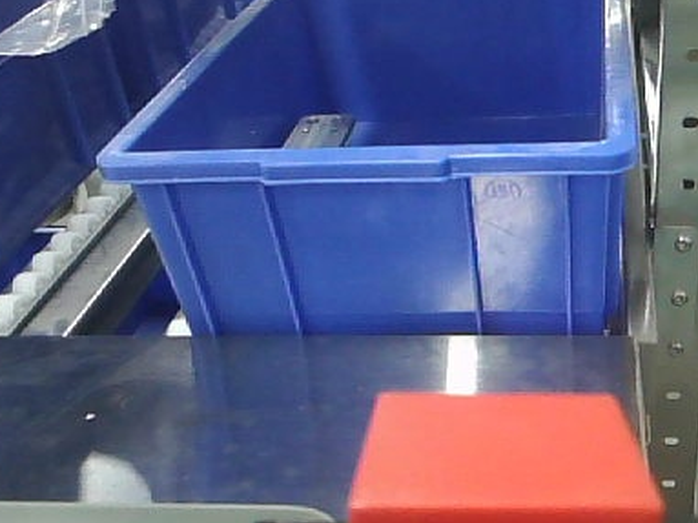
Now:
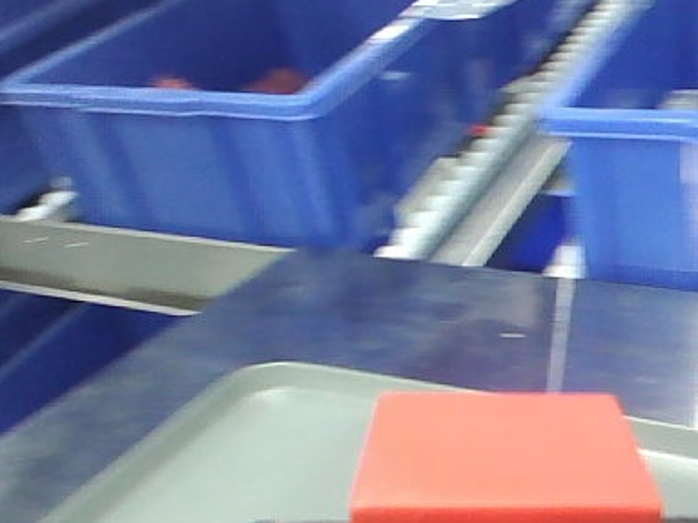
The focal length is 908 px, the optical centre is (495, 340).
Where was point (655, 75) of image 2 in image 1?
[283, 102]
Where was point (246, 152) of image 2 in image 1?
out of view
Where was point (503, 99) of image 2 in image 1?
hidden
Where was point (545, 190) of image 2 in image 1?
hidden
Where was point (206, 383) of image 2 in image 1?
out of view
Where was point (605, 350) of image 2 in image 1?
[200, 420]
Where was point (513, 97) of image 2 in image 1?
hidden
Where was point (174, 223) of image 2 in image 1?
out of view
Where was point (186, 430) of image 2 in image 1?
out of view
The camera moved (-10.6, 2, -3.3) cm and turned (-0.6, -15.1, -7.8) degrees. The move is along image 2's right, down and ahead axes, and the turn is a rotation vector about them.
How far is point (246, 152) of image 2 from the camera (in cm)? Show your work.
Match in image 1: out of view, so can't triangulate
Estimated depth ≈ 78.4 cm
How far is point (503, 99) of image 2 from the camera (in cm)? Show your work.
Match in image 1: hidden, so can't triangulate
Estimated depth ≈ 112.9 cm
